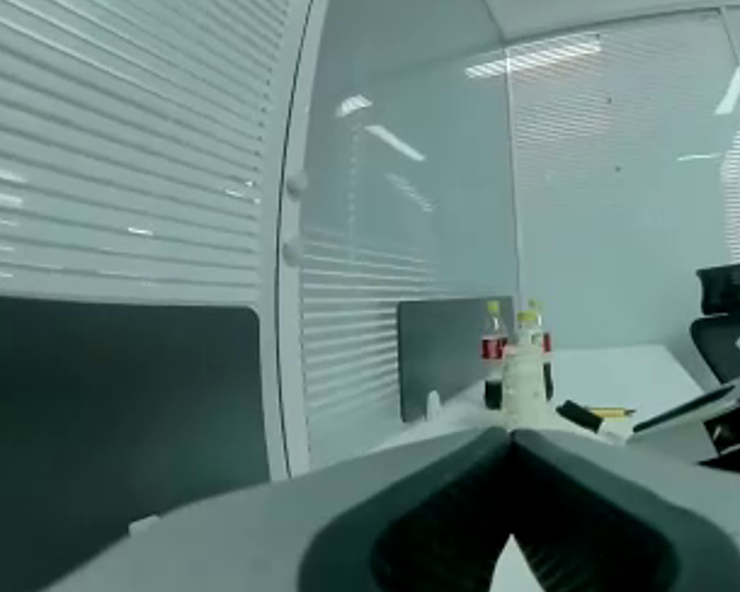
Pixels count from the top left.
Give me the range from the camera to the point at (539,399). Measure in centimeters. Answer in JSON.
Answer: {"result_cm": 56.9}
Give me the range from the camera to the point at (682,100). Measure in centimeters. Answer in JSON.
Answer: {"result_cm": 102.8}
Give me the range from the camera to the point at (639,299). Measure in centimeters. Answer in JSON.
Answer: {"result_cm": 120.6}
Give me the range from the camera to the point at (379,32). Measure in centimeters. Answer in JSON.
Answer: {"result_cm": 69.4}
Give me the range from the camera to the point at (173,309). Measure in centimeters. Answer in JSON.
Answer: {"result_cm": 37.6}
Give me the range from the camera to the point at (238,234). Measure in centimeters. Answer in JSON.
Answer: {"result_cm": 48.5}
